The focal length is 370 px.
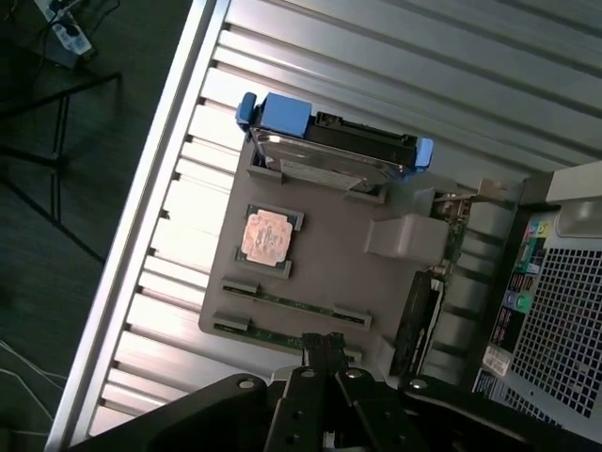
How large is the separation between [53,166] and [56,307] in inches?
18.02

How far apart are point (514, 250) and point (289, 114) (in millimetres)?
273

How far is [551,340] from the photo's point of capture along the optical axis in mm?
283

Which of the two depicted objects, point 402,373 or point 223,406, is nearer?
point 223,406

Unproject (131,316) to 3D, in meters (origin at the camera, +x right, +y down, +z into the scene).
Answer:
(-0.170, 0.087, 0.371)

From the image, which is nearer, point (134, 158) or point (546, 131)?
point (546, 131)

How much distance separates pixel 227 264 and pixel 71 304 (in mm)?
1098

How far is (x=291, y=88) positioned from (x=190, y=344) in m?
0.277

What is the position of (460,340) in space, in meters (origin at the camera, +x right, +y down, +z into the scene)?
(0.163, 0.111, 0.374)

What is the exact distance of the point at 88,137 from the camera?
1.196 metres

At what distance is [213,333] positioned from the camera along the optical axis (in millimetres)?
345

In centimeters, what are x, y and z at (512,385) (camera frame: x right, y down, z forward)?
(17.9, 13.0, 30.8)

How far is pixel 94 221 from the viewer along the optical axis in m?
1.196

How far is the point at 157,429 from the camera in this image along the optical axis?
0.078 metres

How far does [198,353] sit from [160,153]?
0.205m

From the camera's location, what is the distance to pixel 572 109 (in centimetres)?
37.8

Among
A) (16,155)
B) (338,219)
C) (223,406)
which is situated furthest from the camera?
(16,155)

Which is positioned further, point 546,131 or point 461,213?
point 546,131

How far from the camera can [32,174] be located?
3.895ft

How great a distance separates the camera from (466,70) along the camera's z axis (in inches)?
14.82

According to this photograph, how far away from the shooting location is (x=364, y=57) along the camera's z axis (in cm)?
37.5

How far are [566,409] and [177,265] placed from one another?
1.117ft

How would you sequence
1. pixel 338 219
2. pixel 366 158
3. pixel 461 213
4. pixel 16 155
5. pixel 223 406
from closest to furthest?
pixel 223 406, pixel 366 158, pixel 461 213, pixel 338 219, pixel 16 155
